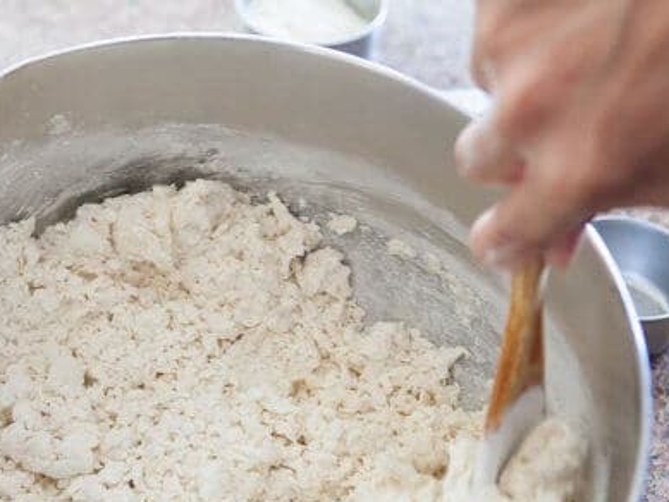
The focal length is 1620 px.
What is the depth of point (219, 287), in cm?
74.6
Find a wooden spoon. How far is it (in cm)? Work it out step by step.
Pixel: (516, 375)
Edges: (496, 480), (537, 260)
Span in pixels = √((537 - 496)² + (480 - 260)²) = 224 px
True span ≈ 8.5 cm
Distance = focal length · true span / span in pixels = 1620 · 8.5 / 224 = 61.5 cm
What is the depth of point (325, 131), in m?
0.727
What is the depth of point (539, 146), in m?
0.517
